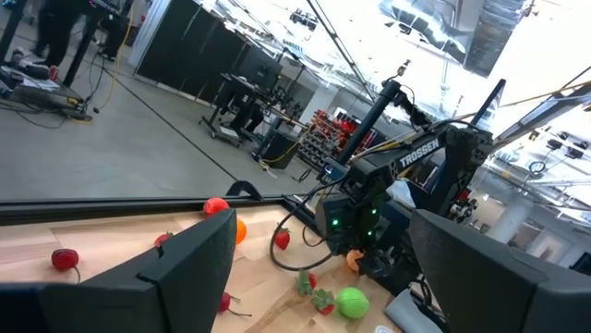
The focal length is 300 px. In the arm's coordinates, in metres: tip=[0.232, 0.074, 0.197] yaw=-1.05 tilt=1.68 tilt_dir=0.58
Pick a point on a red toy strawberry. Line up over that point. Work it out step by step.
Red toy strawberry: pixel (323, 301)
Spot straight below the gripper: below the image
Offset right in the image ≈ 0.164 m
Offset up in the image ≈ 0.324 m
Image right, in the arm's axes = (cos(yaw), sin(yaw)) = (cos(-1.05), sin(-1.05)) = (0.498, -0.867)
Image up, in the arm's axes = (-sin(yaw), cos(yaw)) = (0.867, 0.498)
Move = offset right × image right + offset up × image up = 0.164 × (0.498, -0.867) + 0.324 × (0.867, 0.498) = (0.363, 0.019) m
New position = tip + move = (0.232, 0.074) + (0.363, 0.019) = (0.595, 0.093) m
Length of the move = √(0.363² + 0.019²) = 0.363 m
Lined up already (within 0.02 m)? 0.363 ≥ 0.02, so no
